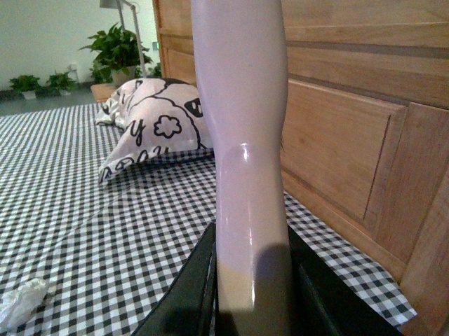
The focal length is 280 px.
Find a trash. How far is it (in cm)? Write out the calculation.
Pixel: (21, 303)
Opposite edges: (9, 292), (34, 314)
Size in pixels = √((34 - 9)² + (314 - 292)²) = 33 px
True size ≈ 5.0 cm
Distance = focal length · true size / size in pixels = 280 · 5.0 / 33 = 42.4 cm
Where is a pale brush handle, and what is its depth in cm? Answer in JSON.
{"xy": [242, 134], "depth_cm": 9.4}
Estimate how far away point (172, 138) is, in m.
0.69
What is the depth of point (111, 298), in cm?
41.0
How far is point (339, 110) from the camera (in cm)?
47.4
